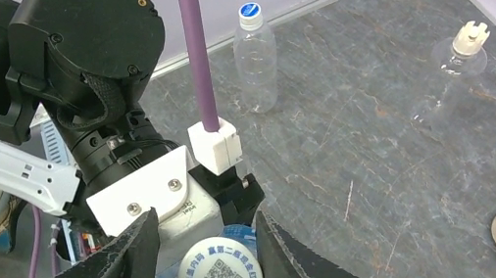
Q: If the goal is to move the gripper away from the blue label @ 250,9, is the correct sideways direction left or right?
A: left
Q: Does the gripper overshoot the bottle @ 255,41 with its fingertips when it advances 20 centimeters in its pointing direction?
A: no
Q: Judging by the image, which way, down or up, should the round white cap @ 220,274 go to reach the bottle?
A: up
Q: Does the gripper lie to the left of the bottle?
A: yes
